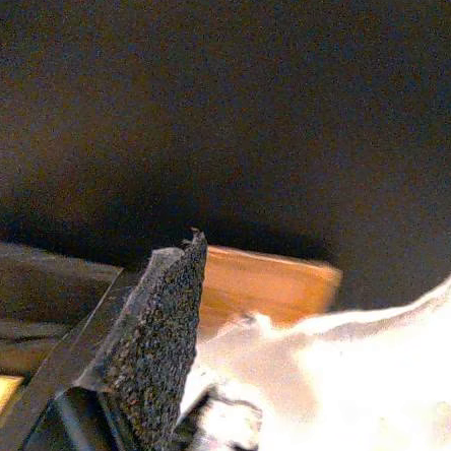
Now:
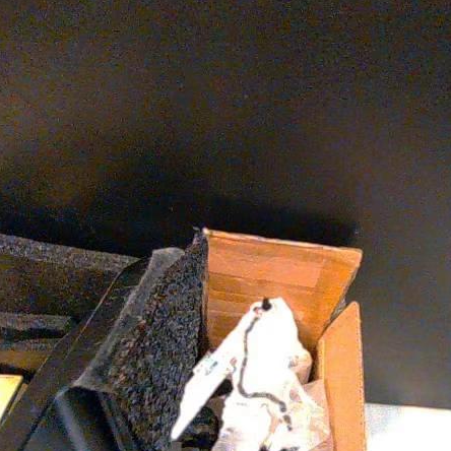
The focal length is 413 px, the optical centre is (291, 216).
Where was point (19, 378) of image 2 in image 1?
[19, 379]
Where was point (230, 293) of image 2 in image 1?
[218, 308]
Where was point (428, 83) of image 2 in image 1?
[388, 121]
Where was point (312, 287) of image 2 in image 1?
[293, 305]
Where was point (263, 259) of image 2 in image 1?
[249, 275]
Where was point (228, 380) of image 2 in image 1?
[211, 389]
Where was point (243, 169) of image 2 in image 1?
[233, 191]
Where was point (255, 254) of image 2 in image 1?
[242, 269]
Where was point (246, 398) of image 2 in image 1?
[227, 405]
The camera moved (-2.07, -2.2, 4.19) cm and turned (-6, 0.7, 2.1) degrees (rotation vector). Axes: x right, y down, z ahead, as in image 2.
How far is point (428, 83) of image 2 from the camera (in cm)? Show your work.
In image 1: (388, 121)
Lens distortion: small
Without the rotation = (388, 121) rotated by (6, -0.7, -2.1) degrees = (381, 71)
Parallax in x = 381 − 428 = -47 px
Pixels from centre = 381 − 291 = 90 px
Depth = (focal length × move right − pixels from centre × move ahead) / parallax = (413 × (-2.07) − 90 × 4.19) / (-47) = (-854.91 − 377.1) / (-47) = -1232.01 / (-47) = 26.2 cm
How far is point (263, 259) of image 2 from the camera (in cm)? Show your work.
In image 1: (249, 275)
Lens distortion: small
Without the rotation = (249, 275) rotated by (6, -0.7, -2.1) degrees = (246, 233)
Parallax in y = 233 − 259 = -26 px
Pixels from centre = 233 − 216 = 17 px
Depth = (focal length × move down − pixels from centre × move ahead) / parallax = (413 × (-2.2) − 17 × 4.19) / (-26) = (-908.6 − 71.23) / (-26) = -979.83 / (-26) = 37.7 cm
